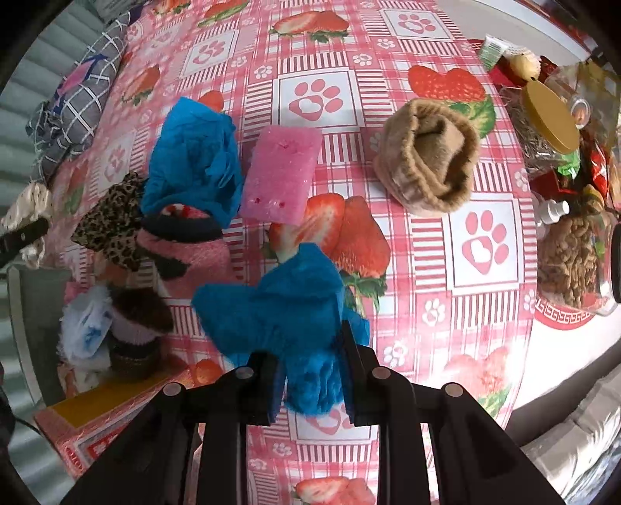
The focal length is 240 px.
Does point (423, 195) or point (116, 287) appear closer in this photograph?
point (423, 195)

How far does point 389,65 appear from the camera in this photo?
0.15 m

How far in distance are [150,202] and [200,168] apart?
0.163 ft

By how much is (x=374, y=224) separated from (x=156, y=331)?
18.1cm

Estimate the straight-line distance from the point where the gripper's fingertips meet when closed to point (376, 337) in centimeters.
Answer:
5.3

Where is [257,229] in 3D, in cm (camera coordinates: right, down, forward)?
(-4.0, -2.6, 16.9)

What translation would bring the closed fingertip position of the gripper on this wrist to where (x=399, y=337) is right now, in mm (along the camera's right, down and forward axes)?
(60, 14, 26)

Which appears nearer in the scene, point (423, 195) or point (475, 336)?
point (423, 195)

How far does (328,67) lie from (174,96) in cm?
16.9

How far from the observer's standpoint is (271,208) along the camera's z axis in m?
0.15

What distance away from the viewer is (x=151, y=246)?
4.79 inches

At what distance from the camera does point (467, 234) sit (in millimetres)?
147

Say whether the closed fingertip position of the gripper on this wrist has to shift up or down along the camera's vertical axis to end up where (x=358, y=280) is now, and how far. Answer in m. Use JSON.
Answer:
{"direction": "up", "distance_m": 0.026}

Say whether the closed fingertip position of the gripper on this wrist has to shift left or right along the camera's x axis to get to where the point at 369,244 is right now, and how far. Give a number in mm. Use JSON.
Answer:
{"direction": "right", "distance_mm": 37}

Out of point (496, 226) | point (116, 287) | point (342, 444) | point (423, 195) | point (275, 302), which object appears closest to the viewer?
point (423, 195)

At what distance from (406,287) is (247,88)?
0.22m

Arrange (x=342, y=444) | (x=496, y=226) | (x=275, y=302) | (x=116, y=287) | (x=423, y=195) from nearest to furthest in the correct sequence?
1. (x=423, y=195)
2. (x=275, y=302)
3. (x=496, y=226)
4. (x=342, y=444)
5. (x=116, y=287)

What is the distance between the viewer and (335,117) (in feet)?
0.53

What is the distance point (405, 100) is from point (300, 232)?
5.55 inches

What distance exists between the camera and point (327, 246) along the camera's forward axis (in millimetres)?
162

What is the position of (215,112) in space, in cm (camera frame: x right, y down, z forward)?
(-6.9, -10.9, 13.6)

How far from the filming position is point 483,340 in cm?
14.4

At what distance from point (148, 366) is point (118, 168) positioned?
0.22 m

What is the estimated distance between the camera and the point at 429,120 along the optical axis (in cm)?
8.6

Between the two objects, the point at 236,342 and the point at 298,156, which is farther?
the point at 298,156

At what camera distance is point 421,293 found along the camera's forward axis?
0.15m

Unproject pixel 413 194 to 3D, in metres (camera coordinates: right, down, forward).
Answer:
(0.049, -0.034, 0.105)
